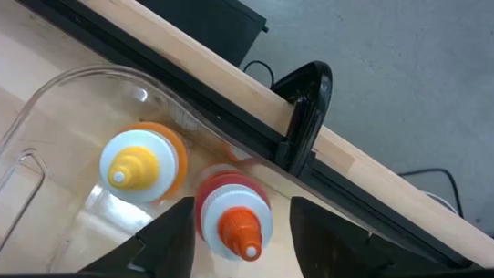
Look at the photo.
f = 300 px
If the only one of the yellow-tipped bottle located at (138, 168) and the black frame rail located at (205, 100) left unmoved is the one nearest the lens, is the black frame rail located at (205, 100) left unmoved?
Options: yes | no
no
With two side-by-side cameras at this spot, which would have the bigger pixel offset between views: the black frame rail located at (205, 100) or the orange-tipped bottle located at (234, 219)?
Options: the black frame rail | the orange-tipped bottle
the orange-tipped bottle
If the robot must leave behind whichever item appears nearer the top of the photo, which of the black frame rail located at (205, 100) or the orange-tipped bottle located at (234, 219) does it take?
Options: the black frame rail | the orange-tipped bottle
the orange-tipped bottle
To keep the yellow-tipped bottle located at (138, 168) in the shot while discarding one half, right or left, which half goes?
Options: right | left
right
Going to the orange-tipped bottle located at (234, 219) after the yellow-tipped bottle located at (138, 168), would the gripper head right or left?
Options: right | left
right
